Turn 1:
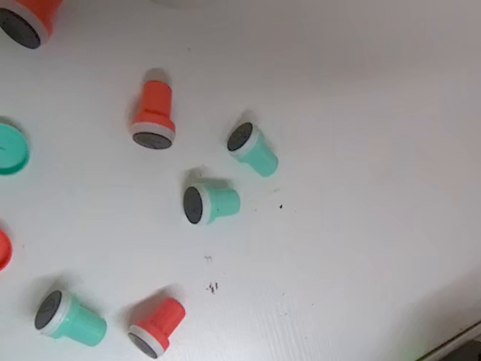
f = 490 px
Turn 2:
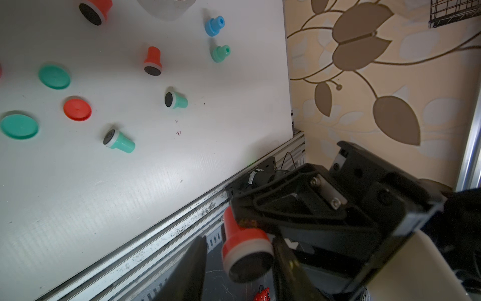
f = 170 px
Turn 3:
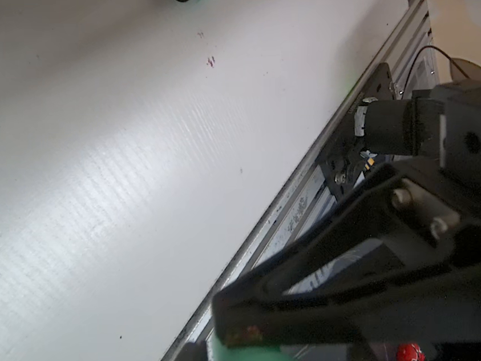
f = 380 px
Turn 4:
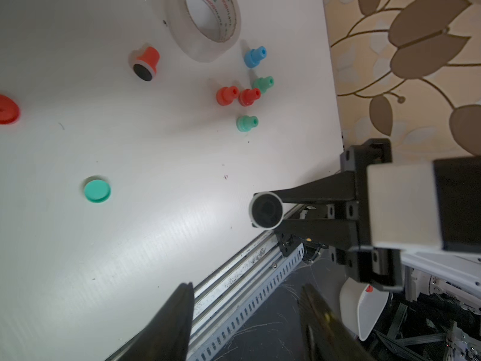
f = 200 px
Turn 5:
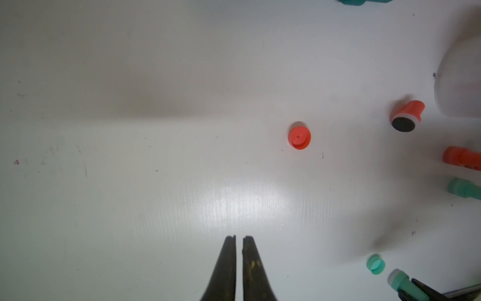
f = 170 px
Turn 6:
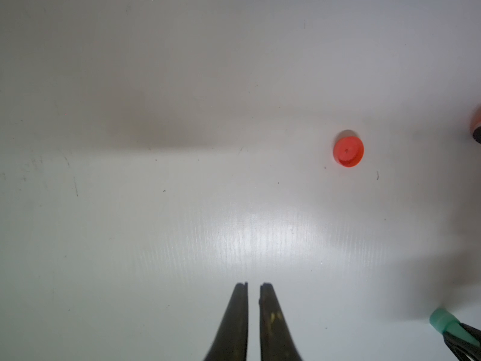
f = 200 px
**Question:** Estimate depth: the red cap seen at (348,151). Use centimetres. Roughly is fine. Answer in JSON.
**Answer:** {"result_cm": 18}

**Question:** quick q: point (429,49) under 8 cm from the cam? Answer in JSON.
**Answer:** {"result": false}

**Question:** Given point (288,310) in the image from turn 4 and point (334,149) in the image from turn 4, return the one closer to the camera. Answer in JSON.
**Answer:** {"result": "point (288,310) in the image from turn 4"}

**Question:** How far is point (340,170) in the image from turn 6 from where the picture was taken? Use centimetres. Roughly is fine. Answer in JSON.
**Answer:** {"result_cm": 19}

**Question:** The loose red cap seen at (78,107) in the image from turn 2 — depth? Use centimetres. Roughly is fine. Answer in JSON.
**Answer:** {"result_cm": 22}

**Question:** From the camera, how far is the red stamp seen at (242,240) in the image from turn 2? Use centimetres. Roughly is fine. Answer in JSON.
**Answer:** {"result_cm": 9}

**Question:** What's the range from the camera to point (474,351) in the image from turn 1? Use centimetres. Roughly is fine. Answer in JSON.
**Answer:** {"result_cm": 46}

